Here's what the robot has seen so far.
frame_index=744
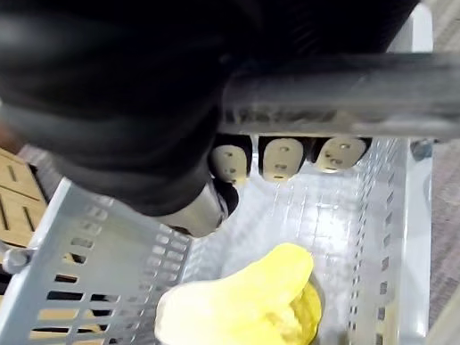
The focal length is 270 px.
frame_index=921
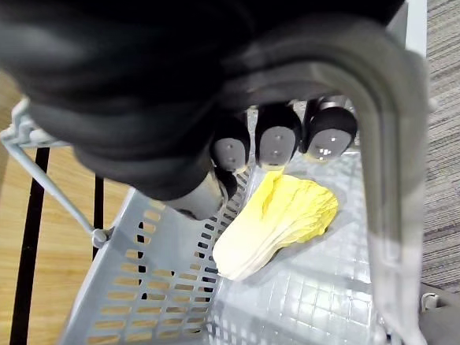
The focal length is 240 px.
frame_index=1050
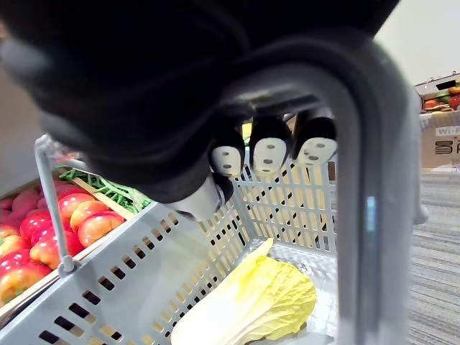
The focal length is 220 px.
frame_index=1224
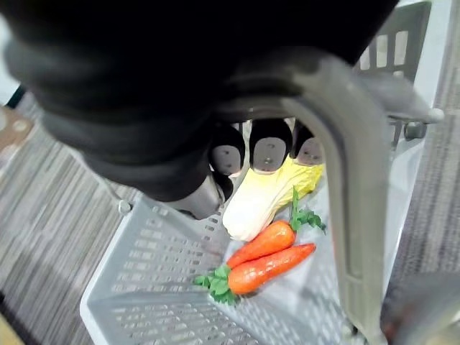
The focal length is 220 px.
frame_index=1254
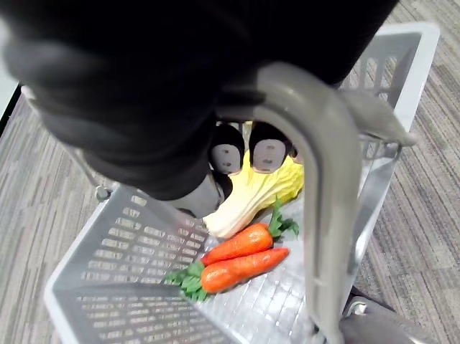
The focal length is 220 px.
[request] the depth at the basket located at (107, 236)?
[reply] 309 millimetres.
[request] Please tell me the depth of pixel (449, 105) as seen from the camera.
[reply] 542 millimetres.
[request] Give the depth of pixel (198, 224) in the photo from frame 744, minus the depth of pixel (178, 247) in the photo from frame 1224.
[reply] -244 millimetres.
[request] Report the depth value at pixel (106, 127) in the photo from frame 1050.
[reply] 56 millimetres.
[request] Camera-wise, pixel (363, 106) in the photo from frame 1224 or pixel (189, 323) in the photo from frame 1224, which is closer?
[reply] Pixel (363, 106) in the photo from frame 1224.
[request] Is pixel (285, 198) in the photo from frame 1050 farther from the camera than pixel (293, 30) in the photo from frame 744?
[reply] Yes.
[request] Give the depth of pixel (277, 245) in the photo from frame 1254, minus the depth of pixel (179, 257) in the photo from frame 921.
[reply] 100 millimetres.
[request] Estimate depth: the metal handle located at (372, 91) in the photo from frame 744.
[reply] 55 millimetres.
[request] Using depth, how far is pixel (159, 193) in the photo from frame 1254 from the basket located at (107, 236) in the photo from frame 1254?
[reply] 272 millimetres.
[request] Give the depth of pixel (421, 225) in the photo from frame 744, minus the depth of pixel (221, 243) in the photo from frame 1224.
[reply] -255 millimetres.
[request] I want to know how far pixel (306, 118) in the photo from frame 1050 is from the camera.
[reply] 85 millimetres.
